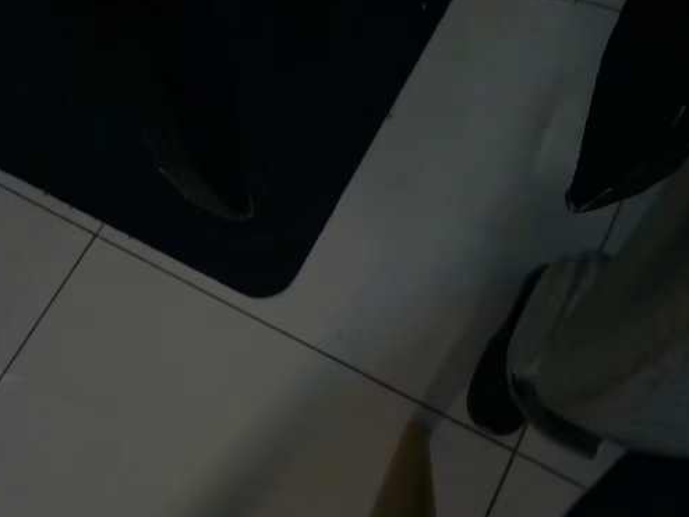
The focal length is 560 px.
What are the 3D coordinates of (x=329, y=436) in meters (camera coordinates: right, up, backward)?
(-0.016, -0.193, -0.594)

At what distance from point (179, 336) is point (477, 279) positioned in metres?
0.354

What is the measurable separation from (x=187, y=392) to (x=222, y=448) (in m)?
0.076

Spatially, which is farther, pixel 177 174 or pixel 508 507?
pixel 508 507

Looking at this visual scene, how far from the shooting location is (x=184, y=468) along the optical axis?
0.615m

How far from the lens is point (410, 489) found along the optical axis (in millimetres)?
379

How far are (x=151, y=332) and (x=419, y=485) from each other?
40.6 centimetres

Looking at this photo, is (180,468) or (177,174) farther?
(180,468)

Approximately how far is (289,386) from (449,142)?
34.4cm

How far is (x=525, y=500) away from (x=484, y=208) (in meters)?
0.317

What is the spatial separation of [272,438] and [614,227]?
44.4cm

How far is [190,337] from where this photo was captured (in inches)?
25.85

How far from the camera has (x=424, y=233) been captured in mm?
641

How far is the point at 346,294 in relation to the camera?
63.7 centimetres

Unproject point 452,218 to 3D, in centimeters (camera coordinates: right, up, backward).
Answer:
(12.6, 4.7, -64.1)

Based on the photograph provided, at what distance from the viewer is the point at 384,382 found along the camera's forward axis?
599 mm

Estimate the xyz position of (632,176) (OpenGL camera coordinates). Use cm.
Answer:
(4.7, 1.3, -8.9)

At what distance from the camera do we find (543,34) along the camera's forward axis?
0.693 m

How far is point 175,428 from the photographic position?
63.0cm

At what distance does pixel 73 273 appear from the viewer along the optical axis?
2.330ft
